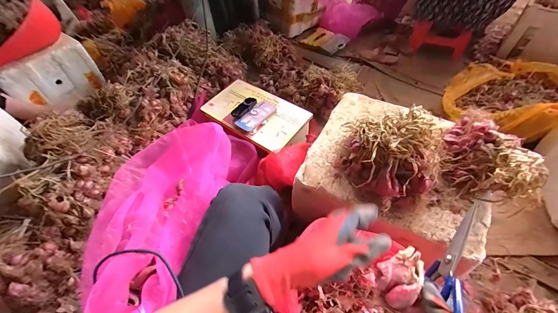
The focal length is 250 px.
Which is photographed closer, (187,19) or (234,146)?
(234,146)

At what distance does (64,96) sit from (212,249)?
1.305 metres

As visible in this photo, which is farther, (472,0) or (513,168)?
(472,0)

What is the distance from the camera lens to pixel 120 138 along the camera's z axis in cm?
91.6

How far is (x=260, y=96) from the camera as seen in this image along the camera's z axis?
3.450ft

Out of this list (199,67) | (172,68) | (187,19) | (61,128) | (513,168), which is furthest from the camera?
(187,19)

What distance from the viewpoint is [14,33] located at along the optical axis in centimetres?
95.2

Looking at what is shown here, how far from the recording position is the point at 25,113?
3.654ft

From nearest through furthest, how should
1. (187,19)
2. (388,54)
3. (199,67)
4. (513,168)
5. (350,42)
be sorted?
(513,168)
(199,67)
(187,19)
(388,54)
(350,42)

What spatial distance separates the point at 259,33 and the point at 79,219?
45.76 inches

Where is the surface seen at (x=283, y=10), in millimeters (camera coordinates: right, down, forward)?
(28, -904, 1556)

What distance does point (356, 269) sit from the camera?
0.528m

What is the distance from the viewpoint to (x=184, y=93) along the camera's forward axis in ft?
3.457

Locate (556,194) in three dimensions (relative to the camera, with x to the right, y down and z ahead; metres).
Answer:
(0.969, 0.133, 0.883)

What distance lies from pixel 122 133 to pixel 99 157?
5.31 inches

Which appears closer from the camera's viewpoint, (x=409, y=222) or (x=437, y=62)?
(x=409, y=222)

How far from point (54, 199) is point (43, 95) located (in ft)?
2.327

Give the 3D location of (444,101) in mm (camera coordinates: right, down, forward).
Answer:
(774, -256, 1184)

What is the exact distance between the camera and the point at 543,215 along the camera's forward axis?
875 mm

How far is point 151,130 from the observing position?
965 millimetres

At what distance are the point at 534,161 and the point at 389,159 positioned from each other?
27.5cm

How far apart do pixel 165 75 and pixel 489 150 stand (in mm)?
1059

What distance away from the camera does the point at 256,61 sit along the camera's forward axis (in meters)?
1.361
